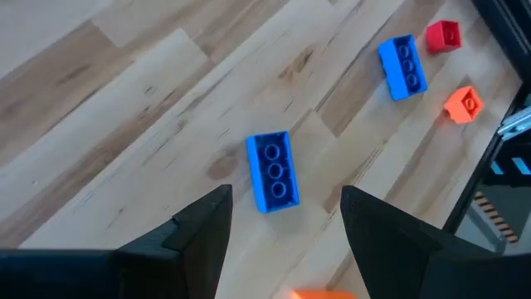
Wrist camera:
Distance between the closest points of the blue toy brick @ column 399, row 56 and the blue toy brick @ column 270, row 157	14.6 cm
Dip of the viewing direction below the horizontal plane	69°
